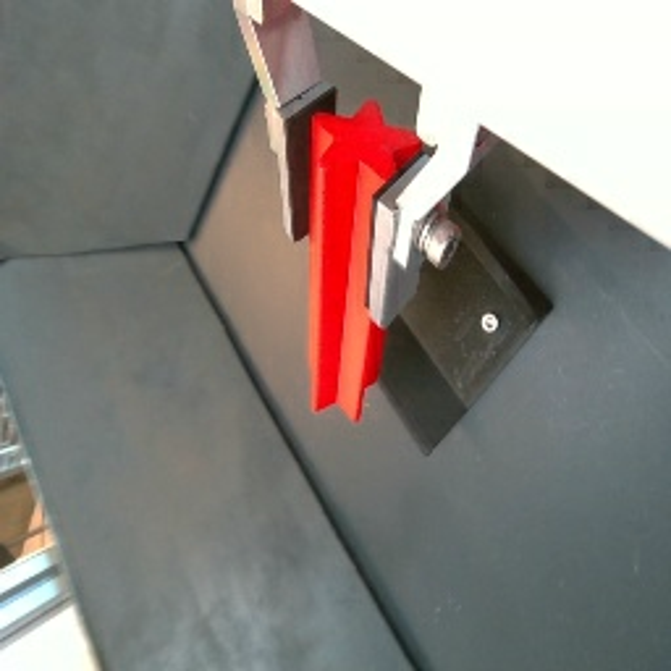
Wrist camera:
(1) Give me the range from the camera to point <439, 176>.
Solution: 10.2 centimeters.
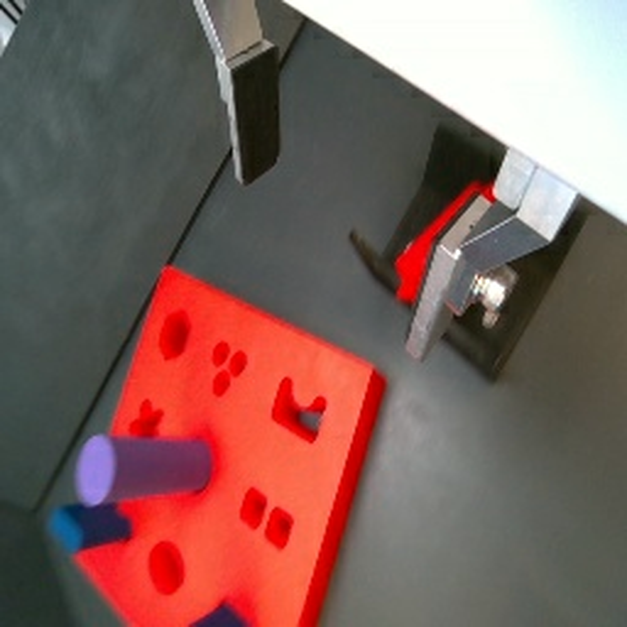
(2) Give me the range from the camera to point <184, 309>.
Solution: 36.6 centimeters.
